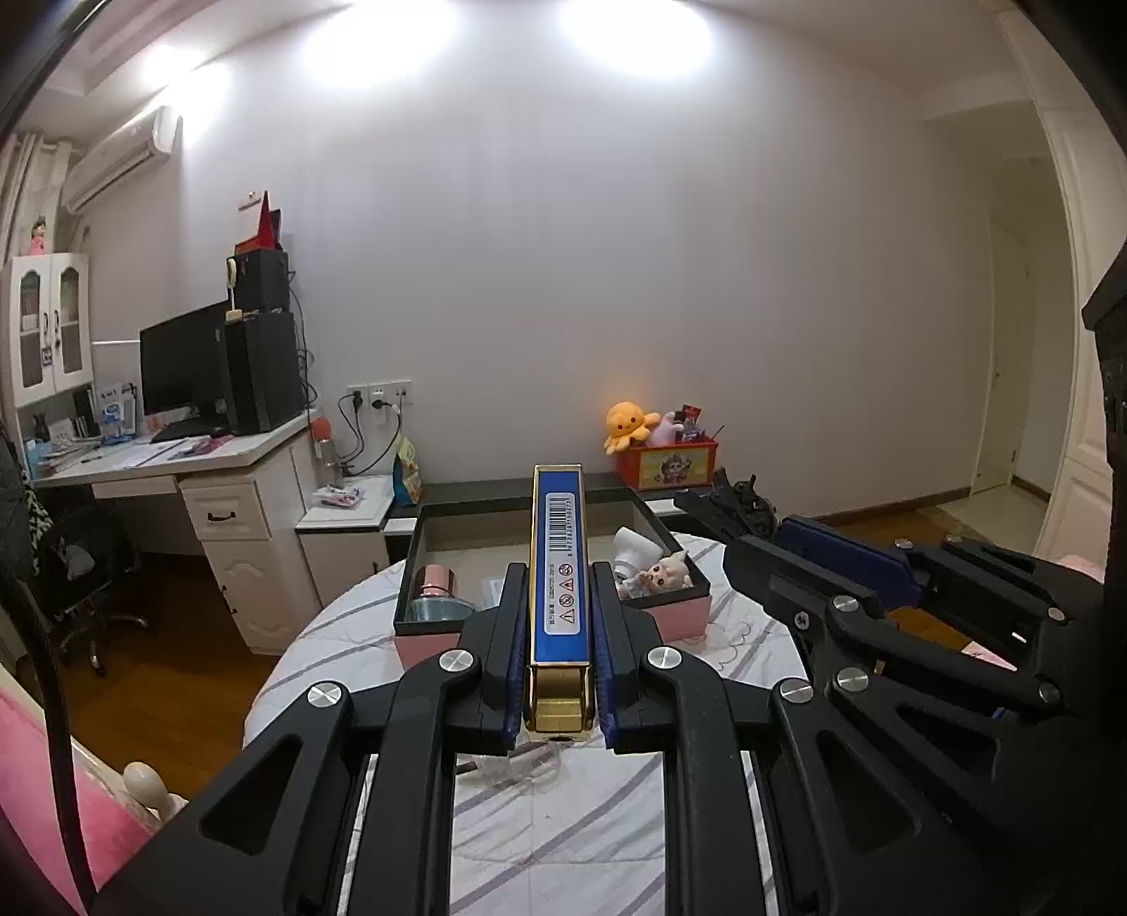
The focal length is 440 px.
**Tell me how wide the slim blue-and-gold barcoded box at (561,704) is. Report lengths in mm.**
Just about 14 millimeters.

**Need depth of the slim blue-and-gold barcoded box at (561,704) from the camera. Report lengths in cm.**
8.6 centimeters, roughly.

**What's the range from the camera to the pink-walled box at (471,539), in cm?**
Somewhere near 53.8 centimeters.

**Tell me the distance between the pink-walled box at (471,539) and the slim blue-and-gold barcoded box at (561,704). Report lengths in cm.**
Best guess: 46.6 centimeters.

